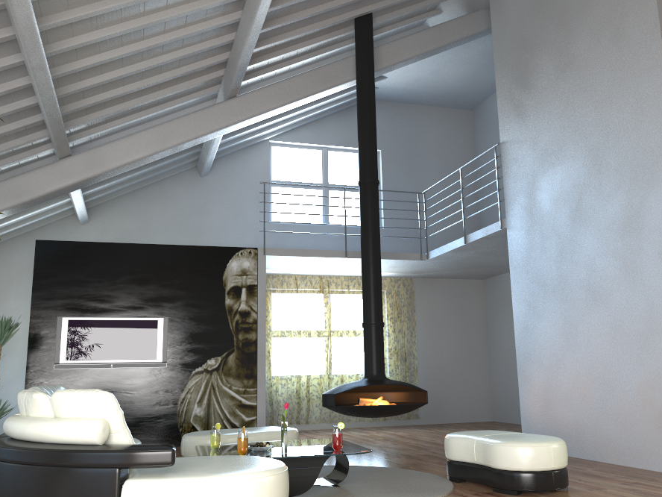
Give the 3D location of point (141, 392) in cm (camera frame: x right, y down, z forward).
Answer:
(-240, 182, 846)

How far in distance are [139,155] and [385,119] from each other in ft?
19.0

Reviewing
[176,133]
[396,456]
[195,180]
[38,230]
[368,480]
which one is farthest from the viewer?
[195,180]

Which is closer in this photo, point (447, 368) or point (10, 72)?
point (10, 72)

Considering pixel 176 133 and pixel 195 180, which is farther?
pixel 195 180

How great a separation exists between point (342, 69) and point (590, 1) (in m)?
3.09

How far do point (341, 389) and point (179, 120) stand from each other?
3541 millimetres

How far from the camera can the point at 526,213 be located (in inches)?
289

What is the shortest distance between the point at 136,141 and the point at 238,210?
367cm

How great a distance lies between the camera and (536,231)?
282 inches

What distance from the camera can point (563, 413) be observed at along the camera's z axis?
6.61 metres

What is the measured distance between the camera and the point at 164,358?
8.56 m

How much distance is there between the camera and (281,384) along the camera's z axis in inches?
598

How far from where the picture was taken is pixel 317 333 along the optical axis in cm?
1593

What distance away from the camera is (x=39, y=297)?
8.34m

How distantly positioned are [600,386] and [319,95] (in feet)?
15.5

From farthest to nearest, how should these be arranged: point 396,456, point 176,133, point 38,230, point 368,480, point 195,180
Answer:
1. point 195,180
2. point 38,230
3. point 176,133
4. point 396,456
5. point 368,480

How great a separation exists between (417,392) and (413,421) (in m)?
3.93

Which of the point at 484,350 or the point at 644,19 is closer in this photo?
the point at 644,19

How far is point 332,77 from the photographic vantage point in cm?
827

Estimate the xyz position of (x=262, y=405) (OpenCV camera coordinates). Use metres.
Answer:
(-0.92, 2.09, 8.84)

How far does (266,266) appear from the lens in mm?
10175

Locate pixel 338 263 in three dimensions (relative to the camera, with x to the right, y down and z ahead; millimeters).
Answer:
(119, 219, 9966)
